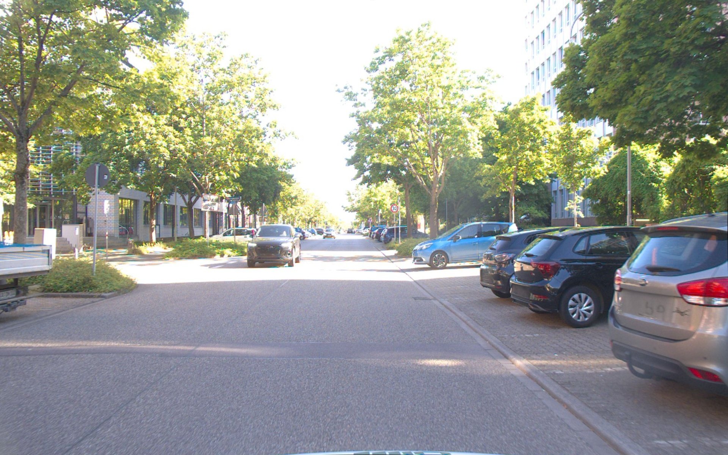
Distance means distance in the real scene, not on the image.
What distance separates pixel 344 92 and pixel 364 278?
17699 mm

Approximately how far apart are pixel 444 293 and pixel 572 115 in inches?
199

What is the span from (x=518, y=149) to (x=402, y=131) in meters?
10.5

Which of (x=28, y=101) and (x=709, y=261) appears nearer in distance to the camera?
(x=709, y=261)

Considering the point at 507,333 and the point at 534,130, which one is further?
the point at 534,130

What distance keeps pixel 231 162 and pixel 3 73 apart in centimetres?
1901

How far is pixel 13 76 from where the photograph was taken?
57.2 ft

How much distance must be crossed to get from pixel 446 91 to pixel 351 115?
5449 mm

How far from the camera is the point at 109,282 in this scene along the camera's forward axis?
15.0 m

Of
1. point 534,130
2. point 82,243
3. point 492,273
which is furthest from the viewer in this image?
point 82,243

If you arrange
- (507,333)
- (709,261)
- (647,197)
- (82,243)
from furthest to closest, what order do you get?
(82,243)
(647,197)
(507,333)
(709,261)

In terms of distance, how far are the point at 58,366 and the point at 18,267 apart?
3998 mm

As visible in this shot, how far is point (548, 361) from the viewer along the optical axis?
7148 millimetres

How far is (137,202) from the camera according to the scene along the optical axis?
5212cm

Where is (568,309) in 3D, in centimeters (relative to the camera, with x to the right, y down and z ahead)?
(302, 124, 929)

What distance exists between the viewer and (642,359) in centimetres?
526

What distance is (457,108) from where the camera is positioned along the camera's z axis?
3429cm

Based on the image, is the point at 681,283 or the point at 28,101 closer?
the point at 681,283

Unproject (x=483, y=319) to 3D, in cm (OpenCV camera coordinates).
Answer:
(191, 153, 1032)

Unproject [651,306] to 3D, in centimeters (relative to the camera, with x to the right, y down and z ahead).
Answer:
(244, 68, 531)

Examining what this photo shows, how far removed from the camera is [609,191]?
128 feet

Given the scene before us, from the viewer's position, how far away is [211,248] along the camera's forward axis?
116ft

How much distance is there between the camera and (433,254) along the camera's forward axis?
23133mm
